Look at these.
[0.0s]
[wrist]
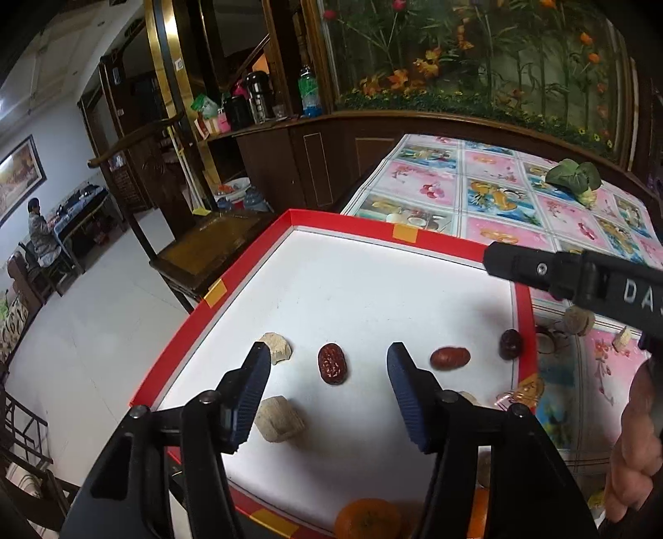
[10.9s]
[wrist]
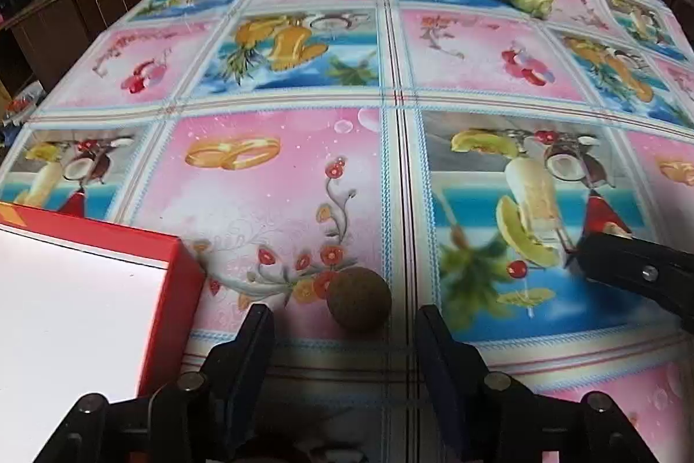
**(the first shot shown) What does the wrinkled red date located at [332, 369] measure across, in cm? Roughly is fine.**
approximately 2cm

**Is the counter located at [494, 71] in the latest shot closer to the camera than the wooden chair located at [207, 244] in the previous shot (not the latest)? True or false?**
true

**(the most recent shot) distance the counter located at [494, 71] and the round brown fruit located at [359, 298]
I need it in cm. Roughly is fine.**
approximately 19cm

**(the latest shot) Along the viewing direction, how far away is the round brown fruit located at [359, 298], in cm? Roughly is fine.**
approximately 11cm

